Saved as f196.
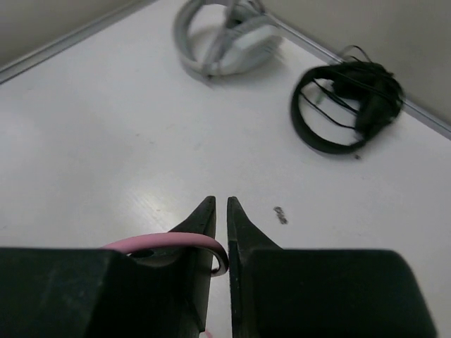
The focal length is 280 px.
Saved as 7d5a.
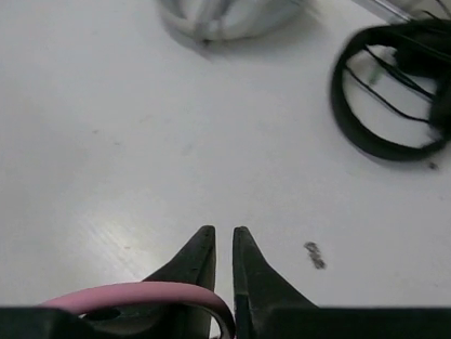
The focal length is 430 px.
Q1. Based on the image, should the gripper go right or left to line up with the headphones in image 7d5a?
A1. right

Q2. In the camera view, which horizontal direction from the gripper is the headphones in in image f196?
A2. right

